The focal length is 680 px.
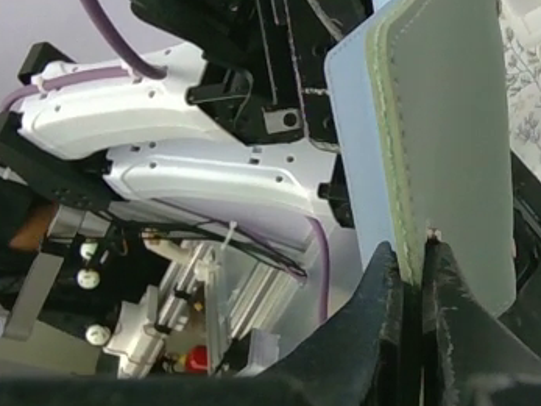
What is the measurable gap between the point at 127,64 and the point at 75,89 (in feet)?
0.16

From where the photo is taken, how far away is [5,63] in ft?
2.63

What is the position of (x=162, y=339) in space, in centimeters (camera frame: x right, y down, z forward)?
(-20.9, 27.8, 147.3)

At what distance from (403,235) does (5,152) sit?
479 mm

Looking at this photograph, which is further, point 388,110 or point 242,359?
point 242,359

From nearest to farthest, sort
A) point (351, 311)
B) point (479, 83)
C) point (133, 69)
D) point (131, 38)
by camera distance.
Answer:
point (351, 311) → point (479, 83) → point (133, 69) → point (131, 38)

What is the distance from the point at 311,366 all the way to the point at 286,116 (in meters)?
0.22

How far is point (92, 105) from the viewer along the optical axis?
505 millimetres

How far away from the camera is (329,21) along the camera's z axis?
0.811 ft

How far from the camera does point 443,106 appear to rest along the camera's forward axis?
13.3 centimetres

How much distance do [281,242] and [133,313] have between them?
2.155 ft

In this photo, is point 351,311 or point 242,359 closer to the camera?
point 351,311

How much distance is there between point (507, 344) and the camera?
8.5 cm

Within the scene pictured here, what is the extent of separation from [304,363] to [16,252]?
873mm

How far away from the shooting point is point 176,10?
0.35 meters

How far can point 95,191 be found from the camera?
0.60m

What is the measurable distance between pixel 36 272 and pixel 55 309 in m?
0.60

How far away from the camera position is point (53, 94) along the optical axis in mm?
535

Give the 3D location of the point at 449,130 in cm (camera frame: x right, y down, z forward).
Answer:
(3.8, -1.5, 13.7)

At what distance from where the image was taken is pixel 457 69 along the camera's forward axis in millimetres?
137

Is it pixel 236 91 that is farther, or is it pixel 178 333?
pixel 178 333

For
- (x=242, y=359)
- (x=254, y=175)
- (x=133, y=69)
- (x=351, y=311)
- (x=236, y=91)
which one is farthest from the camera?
(x=242, y=359)

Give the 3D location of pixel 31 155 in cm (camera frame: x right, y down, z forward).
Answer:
(-17.4, -3.7, 55.5)
